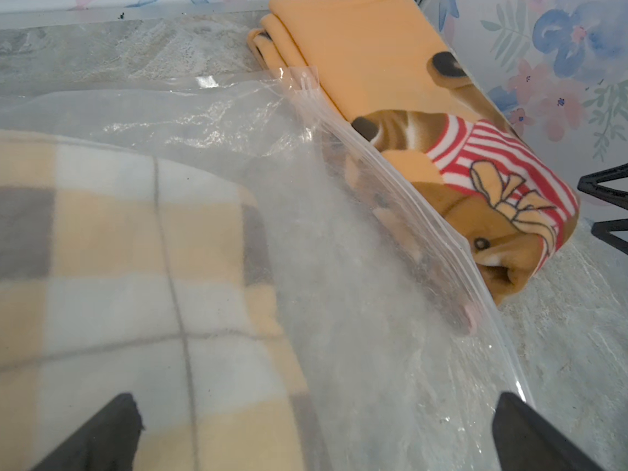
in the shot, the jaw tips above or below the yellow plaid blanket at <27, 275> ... Below
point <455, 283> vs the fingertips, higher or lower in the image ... Higher
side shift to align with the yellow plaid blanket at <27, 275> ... Left by 5.2in
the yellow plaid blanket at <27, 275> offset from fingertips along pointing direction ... 2.9in
